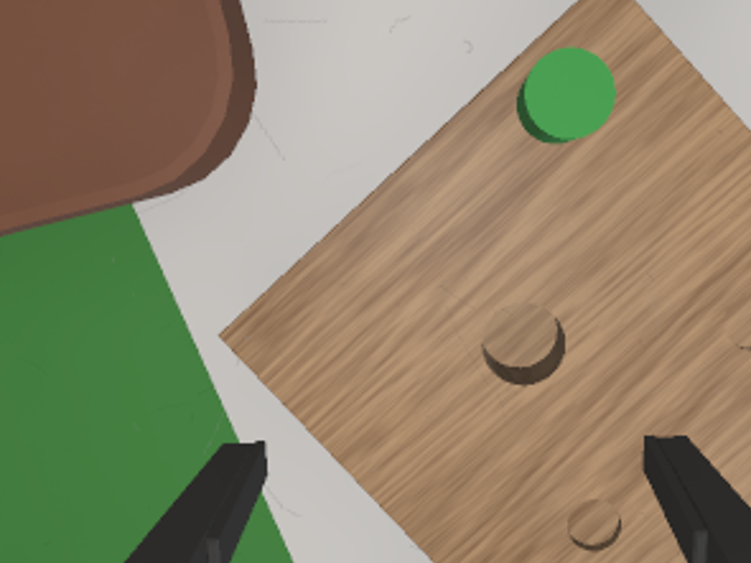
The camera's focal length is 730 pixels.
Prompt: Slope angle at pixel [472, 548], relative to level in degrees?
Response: 0

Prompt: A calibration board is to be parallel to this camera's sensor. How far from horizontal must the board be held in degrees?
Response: 11

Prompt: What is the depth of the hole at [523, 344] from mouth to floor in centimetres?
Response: 2

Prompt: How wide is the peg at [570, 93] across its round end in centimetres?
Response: 2

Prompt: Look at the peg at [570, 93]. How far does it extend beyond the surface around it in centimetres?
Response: 3

